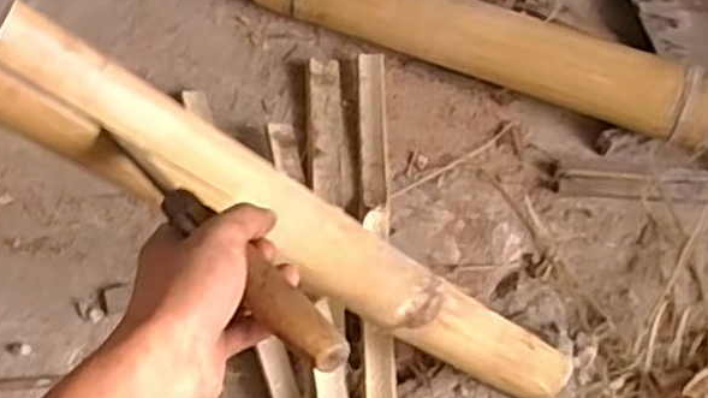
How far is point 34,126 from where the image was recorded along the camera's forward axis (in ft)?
1.655

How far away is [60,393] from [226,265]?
97 millimetres

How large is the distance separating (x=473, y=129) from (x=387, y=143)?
0.384ft

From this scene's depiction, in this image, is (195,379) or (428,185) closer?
(195,379)

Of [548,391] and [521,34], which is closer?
[548,391]

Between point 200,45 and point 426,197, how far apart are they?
36.7cm

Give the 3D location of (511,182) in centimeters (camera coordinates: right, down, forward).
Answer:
(19.0, -2.1, 102.5)

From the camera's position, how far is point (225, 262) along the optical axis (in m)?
0.403

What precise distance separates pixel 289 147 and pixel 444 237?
21.0 centimetres

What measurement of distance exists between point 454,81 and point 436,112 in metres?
0.063

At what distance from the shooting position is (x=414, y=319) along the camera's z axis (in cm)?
74.6

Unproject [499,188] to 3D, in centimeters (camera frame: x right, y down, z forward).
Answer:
(17.5, -1.3, 101.9)

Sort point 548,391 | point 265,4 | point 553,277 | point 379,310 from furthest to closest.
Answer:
point 265,4
point 553,277
point 548,391
point 379,310

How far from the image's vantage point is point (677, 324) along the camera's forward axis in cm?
95.2

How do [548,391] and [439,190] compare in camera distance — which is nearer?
[548,391]

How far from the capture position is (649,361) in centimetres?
93.2

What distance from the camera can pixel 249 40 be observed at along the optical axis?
1.106 m

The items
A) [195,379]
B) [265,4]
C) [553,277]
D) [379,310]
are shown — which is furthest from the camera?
[265,4]

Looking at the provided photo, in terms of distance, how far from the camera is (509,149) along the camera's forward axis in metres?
1.051

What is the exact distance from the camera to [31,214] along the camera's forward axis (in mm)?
955

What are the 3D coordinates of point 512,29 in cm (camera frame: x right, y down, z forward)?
(19.2, -20.6, 102.4)

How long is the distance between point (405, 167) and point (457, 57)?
16.1cm

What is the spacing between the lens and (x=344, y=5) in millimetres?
1056
